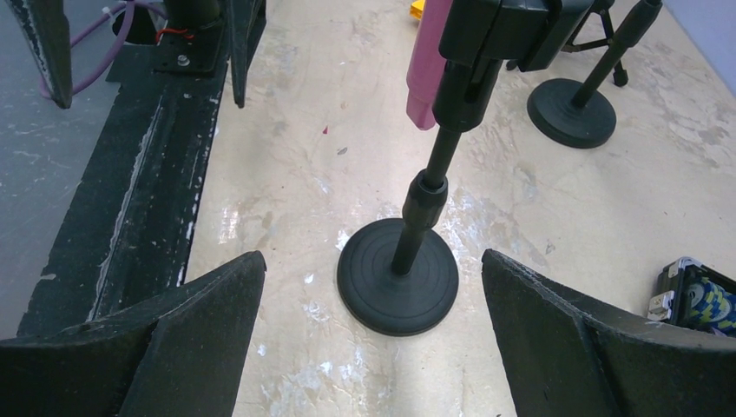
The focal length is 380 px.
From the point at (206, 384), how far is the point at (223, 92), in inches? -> 16.5
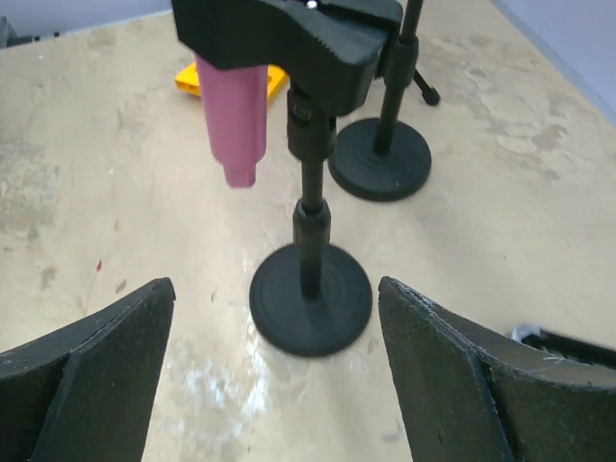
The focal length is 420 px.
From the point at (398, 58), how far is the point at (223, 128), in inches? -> 7.8
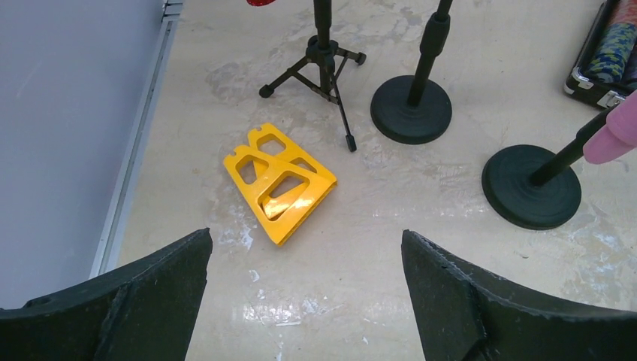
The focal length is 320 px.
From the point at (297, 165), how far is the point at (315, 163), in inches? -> 1.1
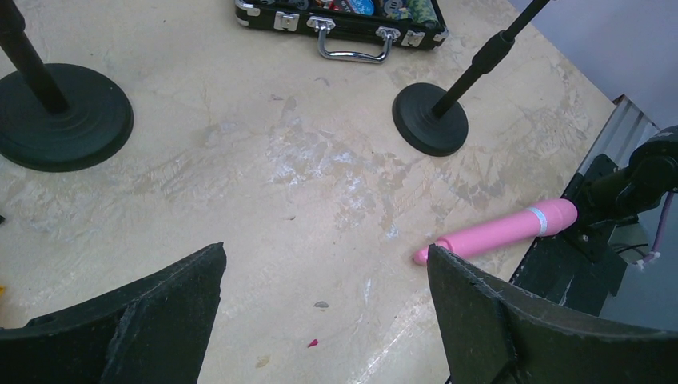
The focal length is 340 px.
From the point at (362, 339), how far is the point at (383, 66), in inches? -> 14.0
